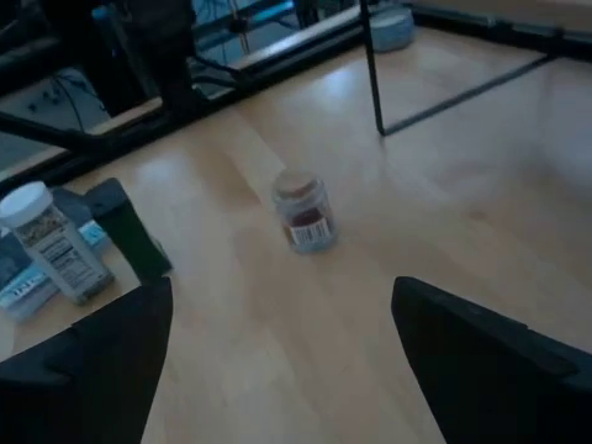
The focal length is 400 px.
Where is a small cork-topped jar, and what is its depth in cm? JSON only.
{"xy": [299, 189], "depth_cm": 28.9}
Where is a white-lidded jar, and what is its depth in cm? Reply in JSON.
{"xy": [27, 213], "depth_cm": 30.9}
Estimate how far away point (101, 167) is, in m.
0.59
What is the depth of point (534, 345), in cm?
6.6
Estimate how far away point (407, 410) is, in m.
0.21
